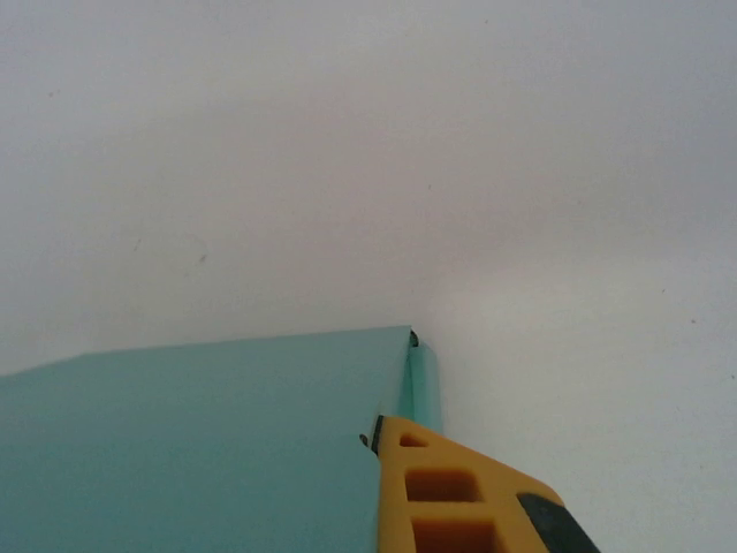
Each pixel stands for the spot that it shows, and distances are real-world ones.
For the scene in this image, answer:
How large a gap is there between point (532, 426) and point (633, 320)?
0.061 meters

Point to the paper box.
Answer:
[206,438]

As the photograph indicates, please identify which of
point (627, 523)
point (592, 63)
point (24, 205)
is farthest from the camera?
point (24, 205)

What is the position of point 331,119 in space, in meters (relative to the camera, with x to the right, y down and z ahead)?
(-0.020, -0.078, 0.222)

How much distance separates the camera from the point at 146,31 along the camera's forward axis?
249 mm

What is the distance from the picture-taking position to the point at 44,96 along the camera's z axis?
25.2cm

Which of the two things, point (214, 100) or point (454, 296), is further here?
point (214, 100)

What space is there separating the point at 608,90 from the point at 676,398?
137 mm

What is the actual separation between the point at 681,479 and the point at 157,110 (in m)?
0.296

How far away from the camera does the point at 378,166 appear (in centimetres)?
21.4

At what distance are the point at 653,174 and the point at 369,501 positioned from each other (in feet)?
0.642

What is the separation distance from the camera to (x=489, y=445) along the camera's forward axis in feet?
0.608

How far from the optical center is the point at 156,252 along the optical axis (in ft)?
0.736

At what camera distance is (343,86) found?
22.4cm

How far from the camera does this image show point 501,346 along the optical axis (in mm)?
192

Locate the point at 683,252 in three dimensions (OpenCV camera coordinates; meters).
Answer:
(0.131, -0.010, 0.187)

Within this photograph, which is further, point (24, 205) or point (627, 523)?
point (24, 205)

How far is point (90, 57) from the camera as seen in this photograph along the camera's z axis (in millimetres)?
252
